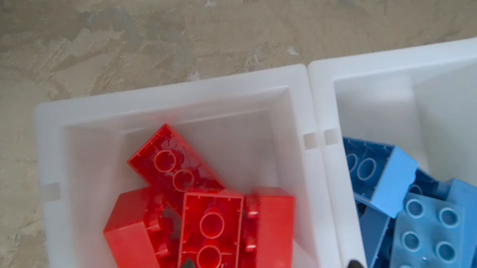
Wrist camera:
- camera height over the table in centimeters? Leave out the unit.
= 20.5
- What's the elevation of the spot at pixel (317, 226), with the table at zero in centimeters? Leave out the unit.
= 7.9
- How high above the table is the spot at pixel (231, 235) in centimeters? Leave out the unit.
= 5.0
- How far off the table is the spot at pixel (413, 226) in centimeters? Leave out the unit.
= 6.4
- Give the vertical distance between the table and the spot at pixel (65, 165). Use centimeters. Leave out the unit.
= 7.8
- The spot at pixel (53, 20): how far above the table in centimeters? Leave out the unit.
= 0.0
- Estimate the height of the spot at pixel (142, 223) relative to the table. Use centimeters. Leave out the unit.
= 5.6
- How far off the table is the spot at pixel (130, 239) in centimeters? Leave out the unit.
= 5.4
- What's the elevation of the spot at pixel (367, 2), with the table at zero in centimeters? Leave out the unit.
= 0.0
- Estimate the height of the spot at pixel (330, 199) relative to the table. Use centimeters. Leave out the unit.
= 7.9
